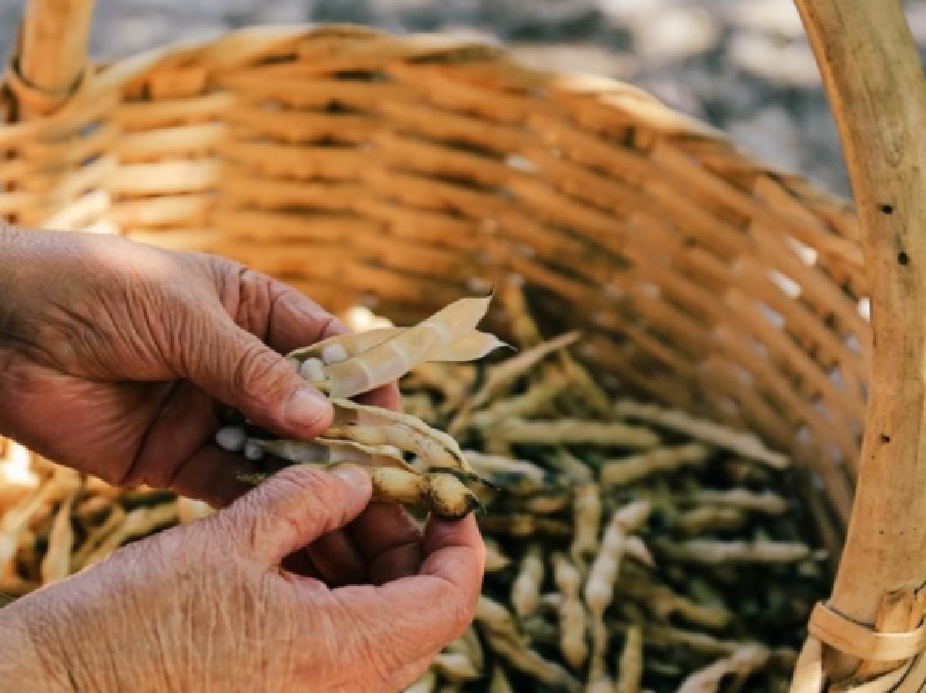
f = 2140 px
The estimated width of the dried bean pod seen at x=703, y=431 is 0.010 m.
From the lens, the dried bean pod seen at x=703, y=431 is about 1.010 m away.
